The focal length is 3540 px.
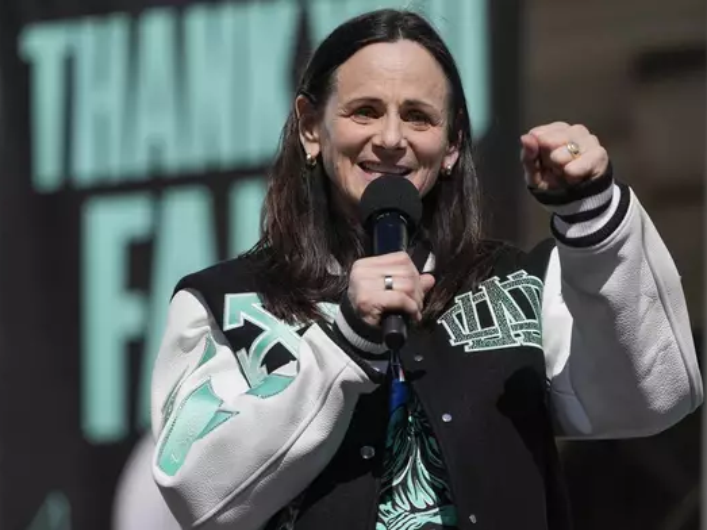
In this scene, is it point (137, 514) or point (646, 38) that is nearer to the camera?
point (137, 514)

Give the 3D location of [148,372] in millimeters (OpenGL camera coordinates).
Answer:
(-696, -364, -12001)

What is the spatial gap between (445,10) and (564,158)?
21.4 ft

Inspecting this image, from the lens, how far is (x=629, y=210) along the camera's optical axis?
4.78 m

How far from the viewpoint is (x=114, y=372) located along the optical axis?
12.1 metres

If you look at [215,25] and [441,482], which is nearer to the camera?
[441,482]

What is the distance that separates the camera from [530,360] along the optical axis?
5.08 meters

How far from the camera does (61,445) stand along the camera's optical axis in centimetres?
1203

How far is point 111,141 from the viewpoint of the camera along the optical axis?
39.8ft

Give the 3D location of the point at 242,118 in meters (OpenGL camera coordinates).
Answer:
(-0.37, 0.49, -11.88)

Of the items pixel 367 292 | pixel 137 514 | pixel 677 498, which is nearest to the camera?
pixel 367 292

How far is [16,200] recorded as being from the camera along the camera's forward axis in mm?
12235

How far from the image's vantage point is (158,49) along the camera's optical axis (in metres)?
12.1

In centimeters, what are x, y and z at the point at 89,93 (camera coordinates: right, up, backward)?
(-91, 59, -1221)

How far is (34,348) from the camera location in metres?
12.2

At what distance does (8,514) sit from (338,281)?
6960 millimetres

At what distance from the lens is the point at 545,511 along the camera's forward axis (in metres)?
4.96

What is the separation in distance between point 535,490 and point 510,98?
20.5ft

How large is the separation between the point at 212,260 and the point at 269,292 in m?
6.59

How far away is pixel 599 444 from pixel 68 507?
182 cm

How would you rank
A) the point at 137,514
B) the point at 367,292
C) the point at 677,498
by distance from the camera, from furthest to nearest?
the point at 677,498, the point at 137,514, the point at 367,292

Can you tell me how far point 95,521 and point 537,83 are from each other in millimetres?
2501
